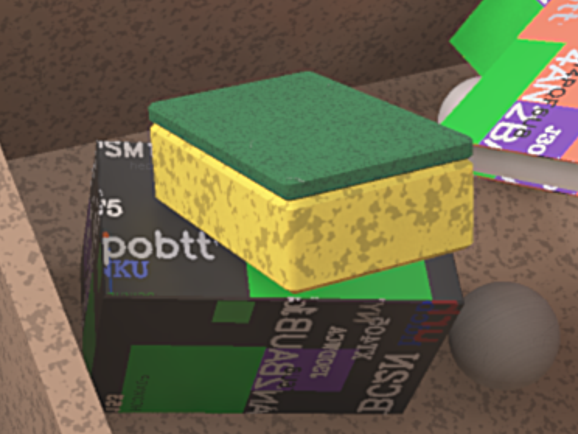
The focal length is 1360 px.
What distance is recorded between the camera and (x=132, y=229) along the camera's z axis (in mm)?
435

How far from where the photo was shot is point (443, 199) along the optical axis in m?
0.381

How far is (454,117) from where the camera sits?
0.481 meters

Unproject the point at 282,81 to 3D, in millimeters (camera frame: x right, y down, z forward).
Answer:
(-2, -44, 444)

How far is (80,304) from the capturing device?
19.82 inches

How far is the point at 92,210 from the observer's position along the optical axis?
1.521 feet

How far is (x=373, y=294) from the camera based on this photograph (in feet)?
1.437

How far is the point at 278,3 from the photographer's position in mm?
530

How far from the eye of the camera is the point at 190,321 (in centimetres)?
43.4

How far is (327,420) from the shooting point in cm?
49.5
